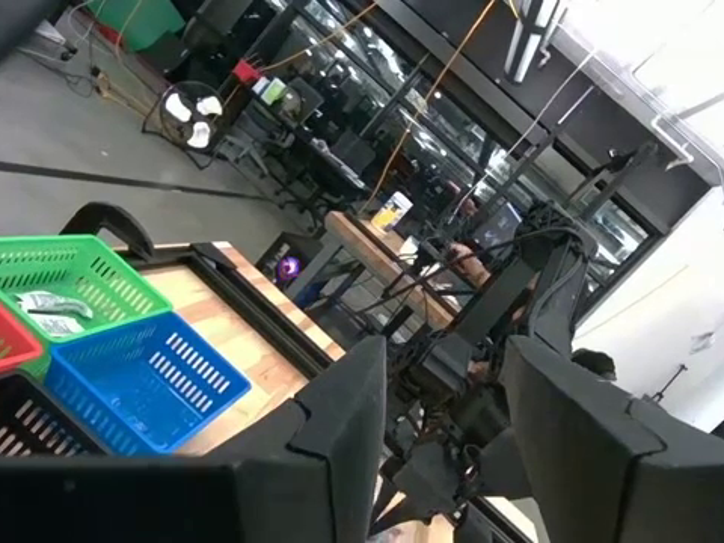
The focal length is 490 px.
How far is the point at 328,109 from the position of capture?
13.548 ft

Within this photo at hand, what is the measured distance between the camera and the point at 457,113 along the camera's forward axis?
12.747 feet

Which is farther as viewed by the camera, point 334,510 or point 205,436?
point 205,436

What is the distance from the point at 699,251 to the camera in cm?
345.1

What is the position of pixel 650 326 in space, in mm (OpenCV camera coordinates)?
(2174, 413, 3481)

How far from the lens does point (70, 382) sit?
13.95 inches

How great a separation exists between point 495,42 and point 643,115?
1.27 metres

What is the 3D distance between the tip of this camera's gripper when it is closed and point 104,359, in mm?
407

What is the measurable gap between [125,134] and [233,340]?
3474 millimetres

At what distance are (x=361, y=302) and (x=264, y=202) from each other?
6.437 ft

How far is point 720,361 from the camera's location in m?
3.26

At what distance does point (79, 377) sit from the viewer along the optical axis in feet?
1.16

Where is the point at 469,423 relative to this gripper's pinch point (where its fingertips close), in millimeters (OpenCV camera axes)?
(83, 124, 348)

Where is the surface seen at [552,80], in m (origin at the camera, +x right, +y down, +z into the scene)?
(1.491, -1.489, 3.695)

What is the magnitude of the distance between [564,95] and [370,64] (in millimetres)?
1594

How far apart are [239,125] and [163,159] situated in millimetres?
831

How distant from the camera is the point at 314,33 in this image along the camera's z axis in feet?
13.79

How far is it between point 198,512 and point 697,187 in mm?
4487

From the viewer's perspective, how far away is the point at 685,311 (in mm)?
3403

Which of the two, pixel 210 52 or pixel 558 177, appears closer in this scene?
pixel 558 177

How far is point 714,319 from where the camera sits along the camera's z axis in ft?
10.91

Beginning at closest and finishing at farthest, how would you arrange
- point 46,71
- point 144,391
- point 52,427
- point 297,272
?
point 52,427 → point 144,391 → point 297,272 → point 46,71

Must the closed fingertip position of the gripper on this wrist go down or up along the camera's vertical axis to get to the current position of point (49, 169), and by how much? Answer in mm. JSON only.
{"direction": "up", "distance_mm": 511}

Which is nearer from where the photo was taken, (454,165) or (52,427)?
(52,427)

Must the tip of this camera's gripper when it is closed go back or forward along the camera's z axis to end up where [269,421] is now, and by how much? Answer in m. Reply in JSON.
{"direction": "back", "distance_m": 0.039}

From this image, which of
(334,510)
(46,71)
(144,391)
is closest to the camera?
(334,510)

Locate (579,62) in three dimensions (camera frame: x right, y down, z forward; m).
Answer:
(1.677, -1.607, 3.618)
